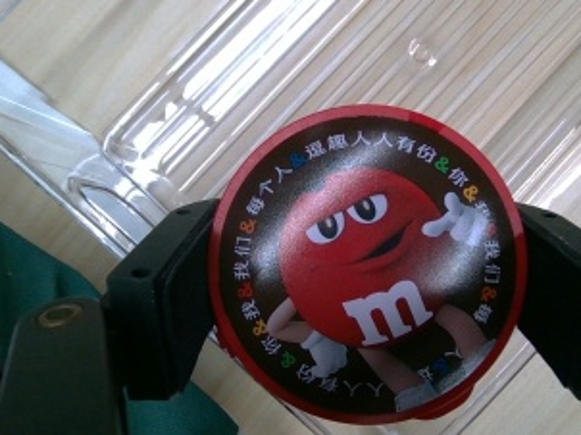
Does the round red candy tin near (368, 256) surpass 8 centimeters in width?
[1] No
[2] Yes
1

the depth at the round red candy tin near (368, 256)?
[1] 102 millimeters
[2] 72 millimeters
2

